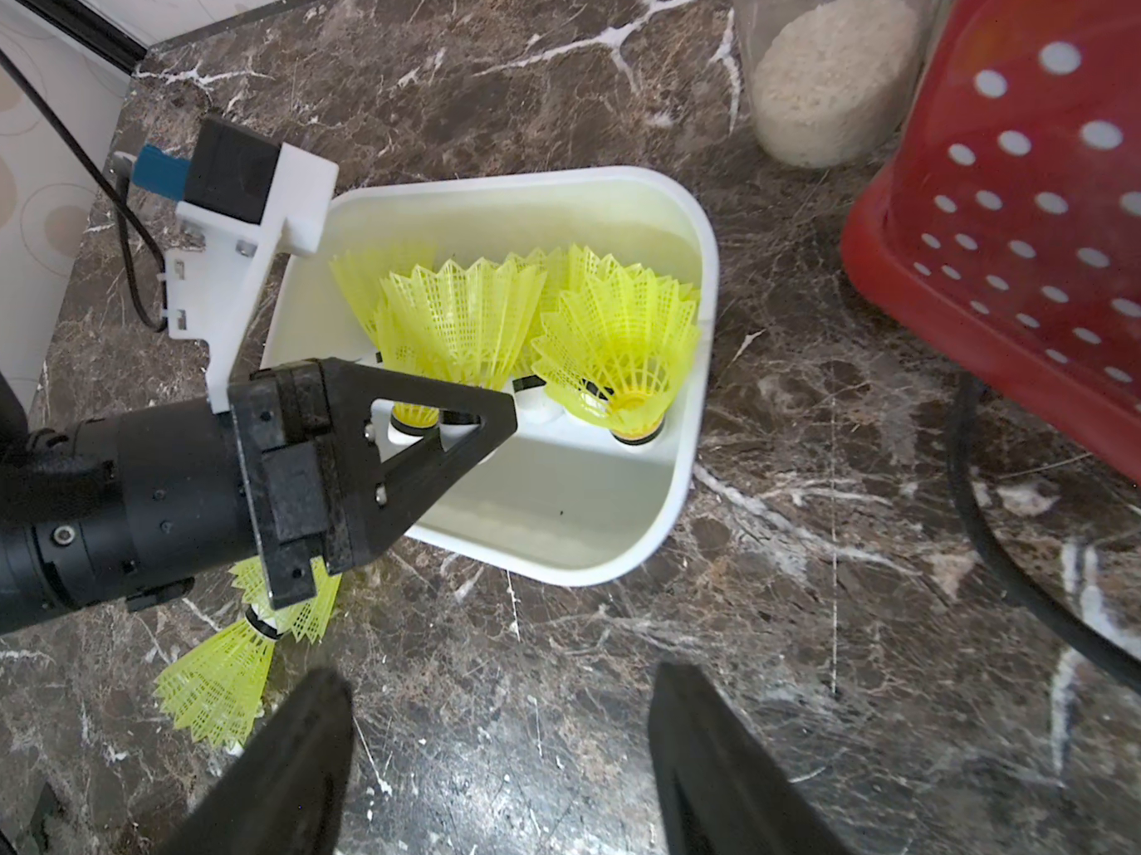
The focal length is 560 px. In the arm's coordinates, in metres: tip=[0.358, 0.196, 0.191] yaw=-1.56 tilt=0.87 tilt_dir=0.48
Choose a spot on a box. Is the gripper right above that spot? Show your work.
Box: pixel (654, 536)
Spot straight below the gripper: (698, 610)
Offset right in the image ≈ -0.001 m
Offset up in the image ≈ 0.028 m
Image right, in the arm's axes = (cos(yaw), sin(yaw)) = (cos(-1.56), sin(-1.56)) = (0.011, -1.000)
Image up, in the arm's axes = (-sin(yaw), cos(yaw)) = (1.000, 0.011)
Move = offset right × image right + offset up × image up = -0.001 × (0.011, -1.000) + 0.028 × (1.000, 0.011) = (0.028, 0.001) m
Target = tip + move = (0.358, 0.196) + (0.028, 0.001) = (0.386, 0.197) m
Length of the move = √(0.028² + 0.001²) = 0.028 m
Lined up (within 0.02 m)? 0.028 ≥ 0.02, so no
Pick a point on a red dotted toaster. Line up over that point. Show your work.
Red dotted toaster: pixel (1131, 227)
Spot straight below the gripper: (698, 610)
Offset right in the image ≈ 0.115 m
Offset up in the image ≈ 0.082 m
Image right, in the arm's axes = (cos(yaw), sin(yaw)) = (cos(-1.56), sin(-1.56)) = (0.011, -1.000)
Image up, in the arm's axes = (-sin(yaw), cos(yaw)) = (1.000, 0.011)
Move = offset right × image right + offset up × image up = 0.115 × (0.011, -1.000) + 0.082 × (1.000, 0.011) = (0.083, -0.114) m
Target = tip + move = (0.358, 0.196) + (0.083, -0.114) = (0.441, 0.082) m
Length of the move = √(0.083² + (-0.114)²) = 0.141 m
Lined up to begin with (within 0.02 m)? 0.141 ≥ 0.02, so no
